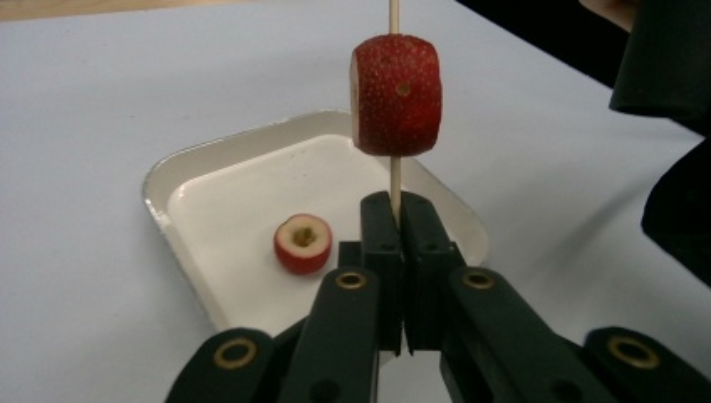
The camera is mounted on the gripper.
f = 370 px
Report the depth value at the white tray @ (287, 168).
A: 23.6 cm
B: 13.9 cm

A

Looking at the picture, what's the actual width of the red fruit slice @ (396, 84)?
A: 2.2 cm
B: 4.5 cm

A

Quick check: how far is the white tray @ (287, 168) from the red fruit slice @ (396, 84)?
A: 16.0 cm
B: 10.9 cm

A

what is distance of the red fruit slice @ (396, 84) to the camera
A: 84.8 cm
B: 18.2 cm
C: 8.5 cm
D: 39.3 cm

C

